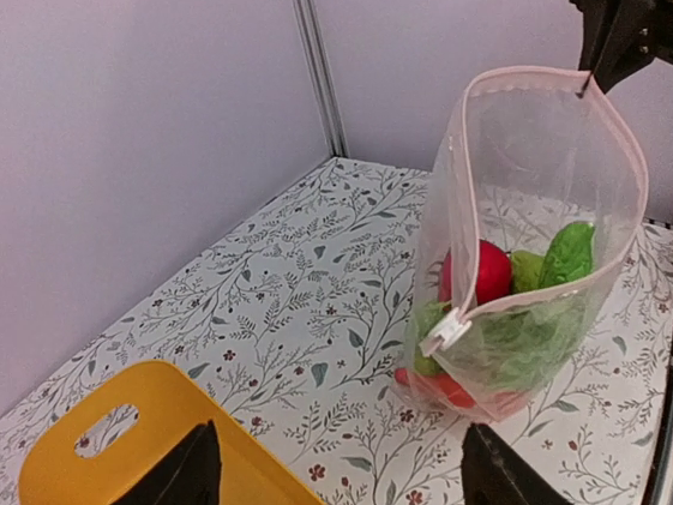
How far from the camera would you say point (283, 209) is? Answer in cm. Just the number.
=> 75.6
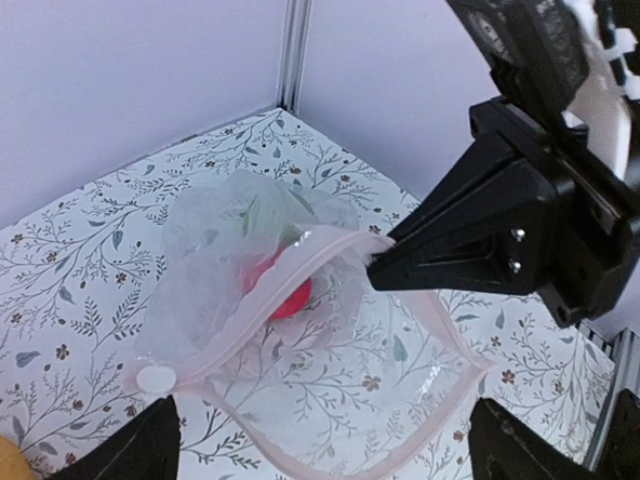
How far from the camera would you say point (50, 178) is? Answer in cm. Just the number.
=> 41.9
